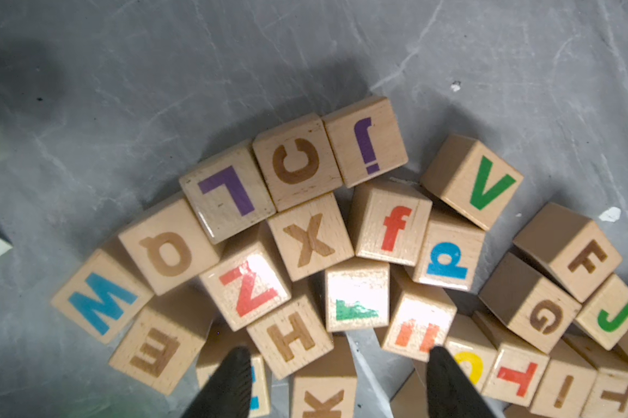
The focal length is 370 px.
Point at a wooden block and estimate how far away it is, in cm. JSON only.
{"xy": [476, 182], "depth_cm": 16.1}
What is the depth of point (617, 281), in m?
0.181
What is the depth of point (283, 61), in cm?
17.0
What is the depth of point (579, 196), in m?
0.204
